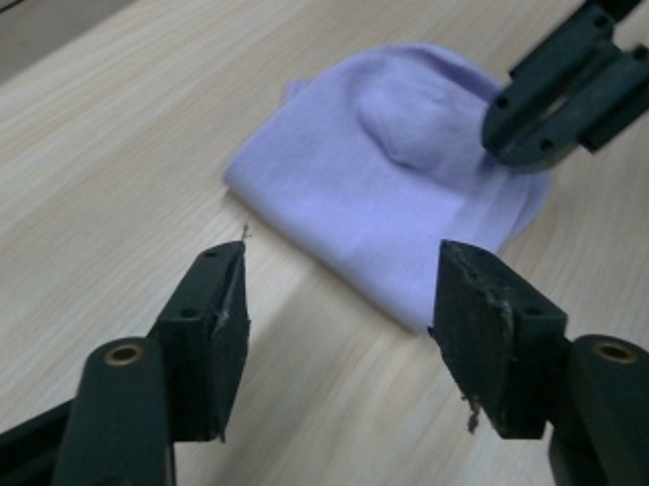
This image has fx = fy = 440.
| camera depth of the cloth at (386, 203) (cm) | 14.6 |
| sensor-to-point at (550, 55) distance (cm) | 11.8 |
| straight-line distance the point at (550, 55) to the cloth at (386, 203) (cm) | 6.1 |
| depth reading for the point at (465, 92) (cm) | 16.2 |
| depth at the point at (303, 142) (cm) | 14.6 |
| depth of the point at (234, 438) (cm) | 11.6 |
| distance between the point at (76, 347) and the point at (215, 67) (cm) | 11.7 |
| the point at (215, 67) farther than the point at (266, 173) by (cm) | 3.2 |
